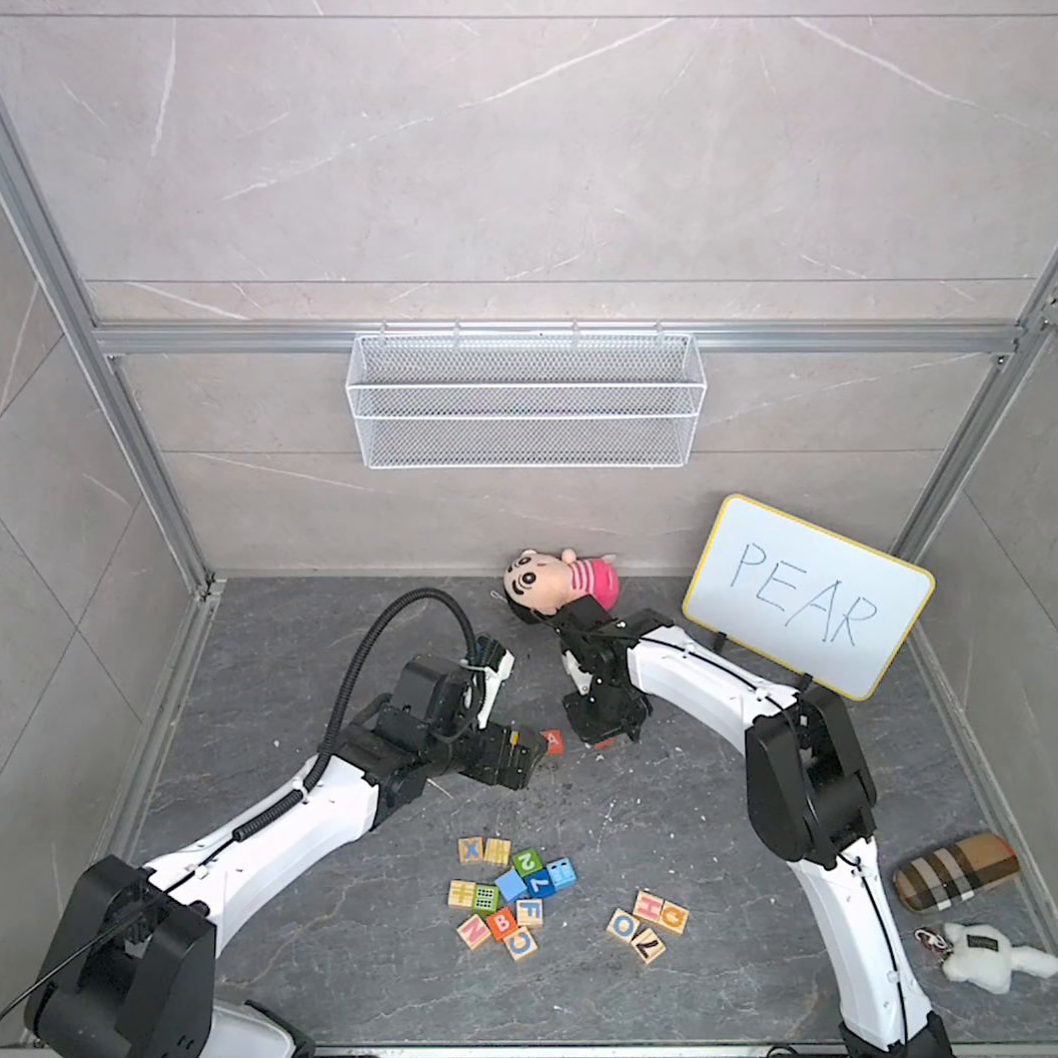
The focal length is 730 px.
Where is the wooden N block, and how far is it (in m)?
(475, 931), 0.849 m
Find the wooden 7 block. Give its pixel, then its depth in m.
(648, 945), 0.838 m
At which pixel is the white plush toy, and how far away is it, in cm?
(982, 958), 81.2 cm
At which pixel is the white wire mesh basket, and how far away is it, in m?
(409, 413), 0.955 m
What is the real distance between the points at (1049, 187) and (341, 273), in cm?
81.8
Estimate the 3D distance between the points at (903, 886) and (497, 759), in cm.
52.7
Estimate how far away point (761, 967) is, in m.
0.840
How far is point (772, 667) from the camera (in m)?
1.108
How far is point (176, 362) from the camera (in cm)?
97.5
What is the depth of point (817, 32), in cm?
71.7
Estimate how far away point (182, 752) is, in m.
1.021
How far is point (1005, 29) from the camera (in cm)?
71.2
